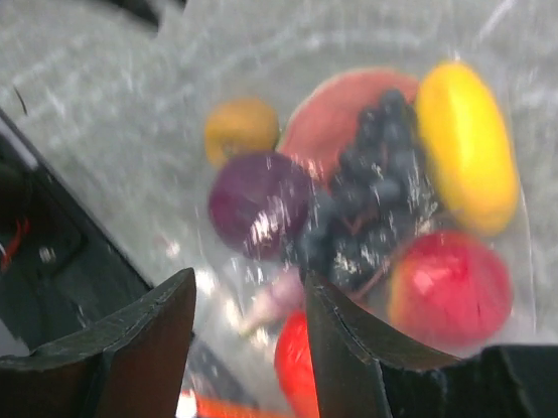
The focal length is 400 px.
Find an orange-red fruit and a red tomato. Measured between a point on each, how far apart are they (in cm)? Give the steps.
Orange-red fruit: pixel (450, 296), depth ≈ 21.8 cm
Red tomato: pixel (293, 367), depth ≈ 23.8 cm
Difference in the image plane ≈ 9.7 cm
Depth difference = 23.8 - 21.8 = 2.0 cm
Total distance = √(difference in the image plane² + depth difference²) = √(9.7² + 2.0²) = 9.9 cm
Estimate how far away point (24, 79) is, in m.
0.459
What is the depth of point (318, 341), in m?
0.114
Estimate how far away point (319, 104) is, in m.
0.288
